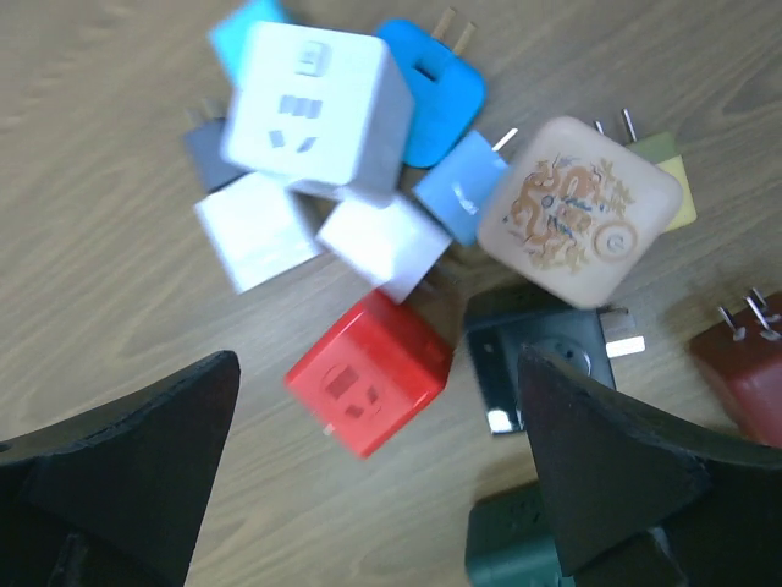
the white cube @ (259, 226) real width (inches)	2.1
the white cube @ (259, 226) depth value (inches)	9.9
